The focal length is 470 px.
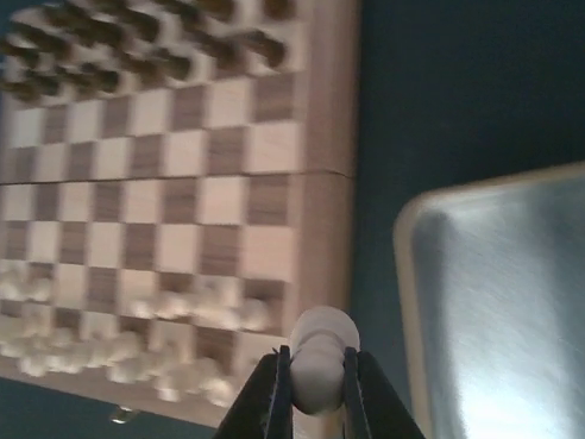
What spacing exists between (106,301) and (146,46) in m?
0.171

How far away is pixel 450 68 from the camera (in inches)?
9.69

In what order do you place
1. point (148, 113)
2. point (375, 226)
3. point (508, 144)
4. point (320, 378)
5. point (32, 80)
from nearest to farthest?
point (320, 378)
point (508, 144)
point (375, 226)
point (148, 113)
point (32, 80)

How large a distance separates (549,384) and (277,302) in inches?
5.36

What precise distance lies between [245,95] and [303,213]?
0.080 metres

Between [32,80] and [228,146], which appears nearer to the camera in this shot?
[228,146]

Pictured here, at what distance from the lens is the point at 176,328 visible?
0.914 feet

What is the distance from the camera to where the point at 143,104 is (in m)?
0.307

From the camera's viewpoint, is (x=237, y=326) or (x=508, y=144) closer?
(x=508, y=144)

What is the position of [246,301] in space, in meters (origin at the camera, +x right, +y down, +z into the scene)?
(-0.025, 0.045, 0.256)

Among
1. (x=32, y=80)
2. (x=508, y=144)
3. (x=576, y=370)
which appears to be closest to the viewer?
(x=576, y=370)

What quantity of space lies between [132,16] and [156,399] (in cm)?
23.5

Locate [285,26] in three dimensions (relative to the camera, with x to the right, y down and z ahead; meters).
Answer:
(-0.004, -0.110, 0.265)

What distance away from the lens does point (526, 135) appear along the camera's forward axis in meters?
0.226

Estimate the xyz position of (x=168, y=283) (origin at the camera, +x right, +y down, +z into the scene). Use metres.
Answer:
(-0.075, 0.039, 0.284)

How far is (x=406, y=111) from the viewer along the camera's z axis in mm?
255

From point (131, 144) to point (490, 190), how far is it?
0.226 m

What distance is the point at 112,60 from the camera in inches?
12.75

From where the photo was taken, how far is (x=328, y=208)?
242mm

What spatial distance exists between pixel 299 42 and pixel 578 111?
0.148m

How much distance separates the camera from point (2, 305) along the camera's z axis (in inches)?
13.82

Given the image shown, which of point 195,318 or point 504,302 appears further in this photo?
point 195,318

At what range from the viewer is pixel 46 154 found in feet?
1.129
